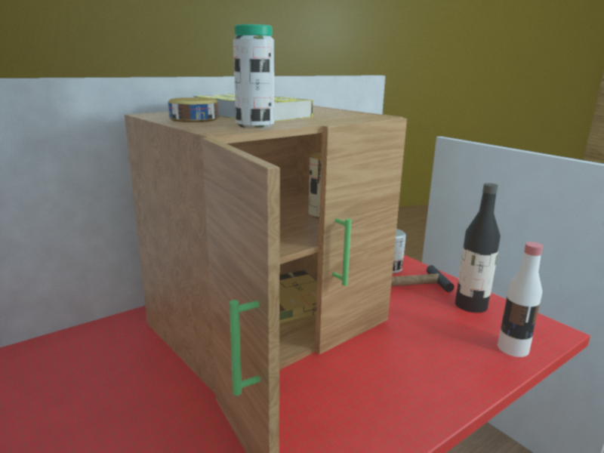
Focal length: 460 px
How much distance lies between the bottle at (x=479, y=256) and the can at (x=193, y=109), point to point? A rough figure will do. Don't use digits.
Sixty-nine centimetres.
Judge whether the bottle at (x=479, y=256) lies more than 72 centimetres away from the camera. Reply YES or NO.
YES.
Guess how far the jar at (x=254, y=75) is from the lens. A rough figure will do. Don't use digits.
Seventy centimetres.
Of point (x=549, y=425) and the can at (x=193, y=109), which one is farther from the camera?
Point (x=549, y=425).
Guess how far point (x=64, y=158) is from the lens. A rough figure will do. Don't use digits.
Ninety centimetres.
